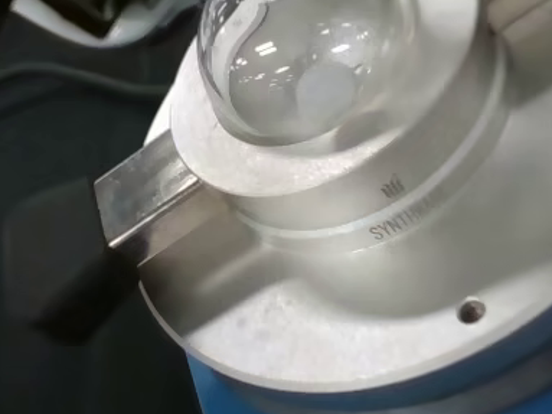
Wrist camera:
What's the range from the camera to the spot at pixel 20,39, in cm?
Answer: about 49.7 cm
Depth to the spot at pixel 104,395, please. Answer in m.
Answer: about 0.334 m
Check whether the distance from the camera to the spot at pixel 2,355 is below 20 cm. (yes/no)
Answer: no
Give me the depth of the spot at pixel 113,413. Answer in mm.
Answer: about 327 mm
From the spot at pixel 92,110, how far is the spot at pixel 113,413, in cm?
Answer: about 16.6 cm
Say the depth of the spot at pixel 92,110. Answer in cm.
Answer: about 43.1 cm
